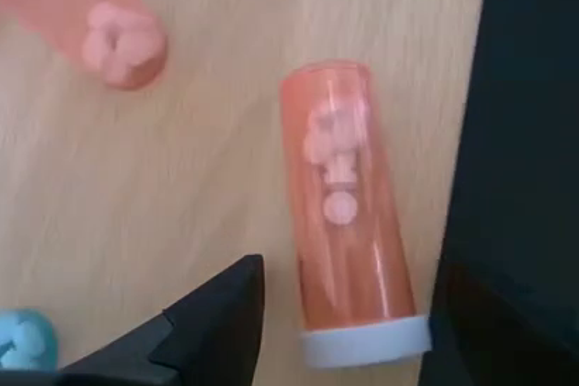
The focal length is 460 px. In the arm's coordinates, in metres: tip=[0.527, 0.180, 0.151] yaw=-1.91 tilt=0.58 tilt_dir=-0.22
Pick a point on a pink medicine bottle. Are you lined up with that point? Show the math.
Pink medicine bottle: at (344, 199)
Going straight down, the gripper lands at: (357, 282)
Gap right in the picture ≈ -0.003 m
Gap up in the picture ≈ 0.019 m
Picture right, in the arm's axes = (cos(yaw), sin(yaw)) = (cos(-1.91), sin(-1.91)) = (-0.333, -0.943)
Picture up, in the arm's axes = (-sin(yaw), cos(yaw)) = (0.943, -0.333)
Move = gap right × picture right + gap up × picture up = -0.003 × (-0.333, -0.943) + 0.019 × (0.943, -0.333) = (0.019, -0.003) m
Target = tip + move = (0.527, 0.180) + (0.019, -0.003) = (0.546, 0.177) m
Length of the move = √(0.019² + (-0.003)²) = 0.019 m
Lined up (within 0.02 m)? 0.019 < 0.02, so yes
